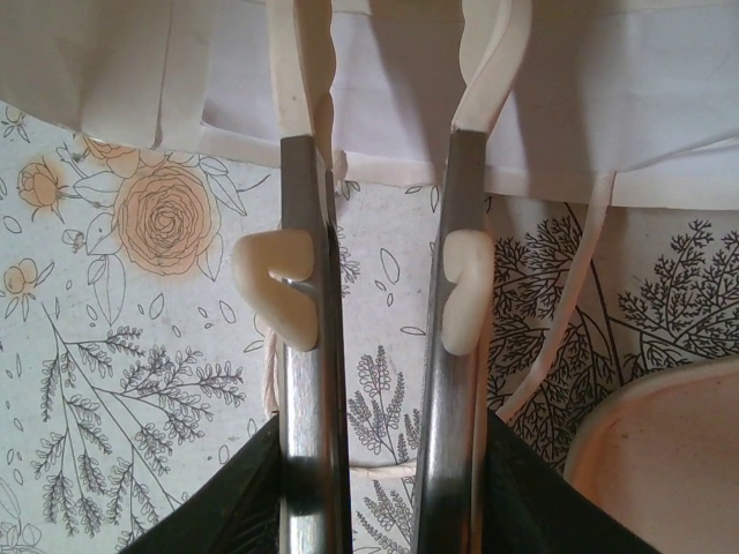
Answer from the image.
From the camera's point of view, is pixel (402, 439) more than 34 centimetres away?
no

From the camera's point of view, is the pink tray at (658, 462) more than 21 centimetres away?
no

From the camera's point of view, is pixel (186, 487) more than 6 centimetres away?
yes

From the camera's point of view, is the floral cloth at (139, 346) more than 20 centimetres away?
no

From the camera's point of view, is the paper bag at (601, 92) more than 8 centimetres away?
yes

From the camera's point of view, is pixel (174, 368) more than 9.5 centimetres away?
yes

